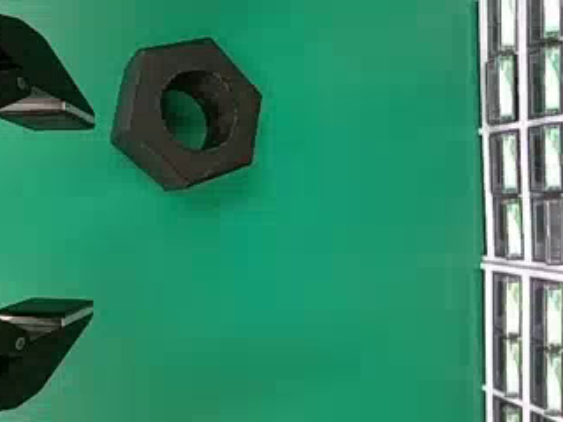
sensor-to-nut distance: 9 inches
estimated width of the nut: 3 inches
